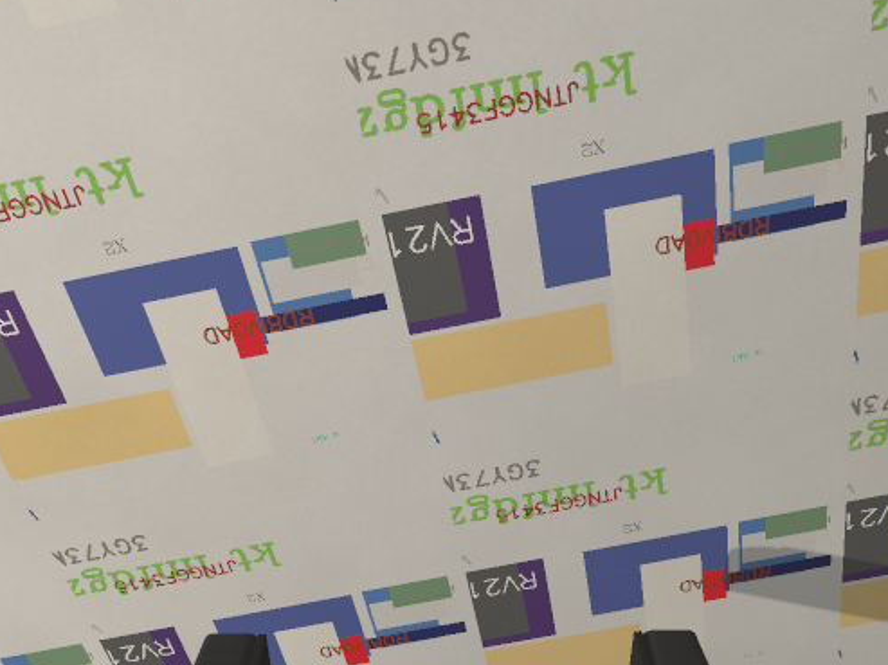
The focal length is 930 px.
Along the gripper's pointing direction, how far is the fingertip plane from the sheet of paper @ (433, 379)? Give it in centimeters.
4 cm

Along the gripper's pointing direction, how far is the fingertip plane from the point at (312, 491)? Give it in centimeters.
4 cm

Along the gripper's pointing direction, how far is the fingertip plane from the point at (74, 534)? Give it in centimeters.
4 cm

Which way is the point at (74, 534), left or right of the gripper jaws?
left

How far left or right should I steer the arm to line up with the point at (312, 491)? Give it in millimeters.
24 mm left

